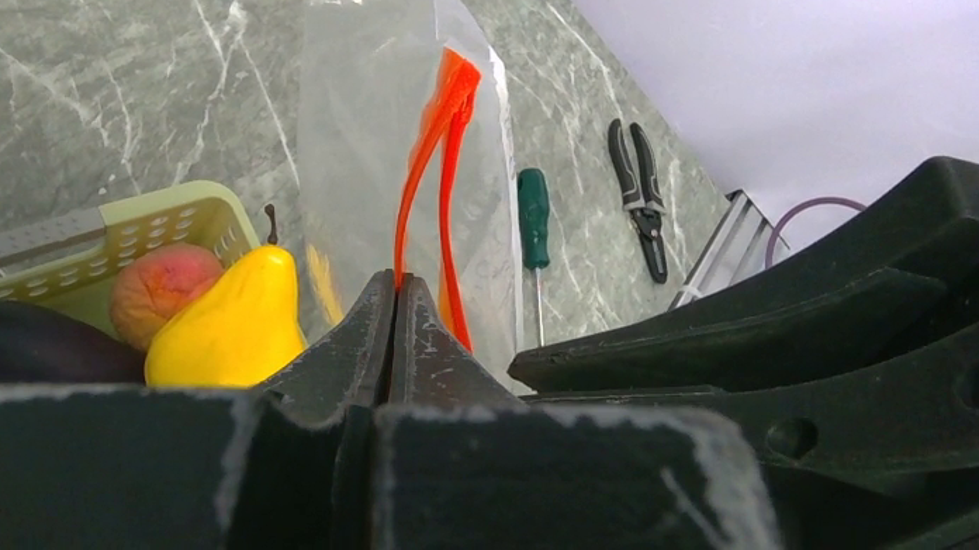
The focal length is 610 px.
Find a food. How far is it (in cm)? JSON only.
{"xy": [169, 276], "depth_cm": 30.5}
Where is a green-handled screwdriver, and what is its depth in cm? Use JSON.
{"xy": [530, 180], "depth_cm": 51.9}
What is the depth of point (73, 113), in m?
0.376
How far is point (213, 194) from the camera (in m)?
0.315
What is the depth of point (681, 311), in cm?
15.6
